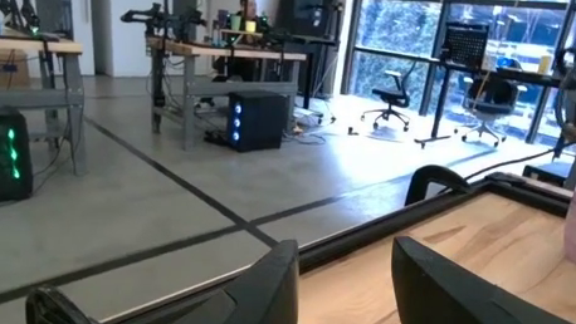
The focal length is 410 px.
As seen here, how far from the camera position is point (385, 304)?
39.6 centimetres

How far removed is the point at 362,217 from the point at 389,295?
204.3cm

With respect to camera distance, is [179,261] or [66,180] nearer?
[179,261]

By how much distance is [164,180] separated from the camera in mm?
2731

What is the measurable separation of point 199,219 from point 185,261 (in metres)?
0.422

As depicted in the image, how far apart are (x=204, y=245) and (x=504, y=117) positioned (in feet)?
11.619

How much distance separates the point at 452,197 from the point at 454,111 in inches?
171.29

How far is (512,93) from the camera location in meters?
3.937

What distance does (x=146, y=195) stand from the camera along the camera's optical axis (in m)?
2.499

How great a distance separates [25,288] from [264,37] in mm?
2561

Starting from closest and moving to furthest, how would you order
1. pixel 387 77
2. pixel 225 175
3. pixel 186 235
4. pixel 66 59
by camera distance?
pixel 186 235 → pixel 66 59 → pixel 225 175 → pixel 387 77

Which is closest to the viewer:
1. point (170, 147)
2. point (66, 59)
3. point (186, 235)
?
point (186, 235)

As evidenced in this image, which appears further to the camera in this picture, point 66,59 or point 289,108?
point 289,108

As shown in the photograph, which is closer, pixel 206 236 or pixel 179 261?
pixel 179 261

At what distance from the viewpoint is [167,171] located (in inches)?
113.26

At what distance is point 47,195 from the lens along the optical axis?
2401 mm

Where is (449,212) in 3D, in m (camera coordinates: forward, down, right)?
(0.640, 0.082, 0.260)

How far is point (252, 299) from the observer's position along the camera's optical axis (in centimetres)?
6.9

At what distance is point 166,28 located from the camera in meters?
3.100

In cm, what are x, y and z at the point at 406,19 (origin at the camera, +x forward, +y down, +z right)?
(497.4, -172.8, 144.7)

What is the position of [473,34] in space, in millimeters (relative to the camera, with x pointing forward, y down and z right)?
(3511, -1105, 1609)

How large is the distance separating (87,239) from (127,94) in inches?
128.56

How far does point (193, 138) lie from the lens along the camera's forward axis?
10.876 feet
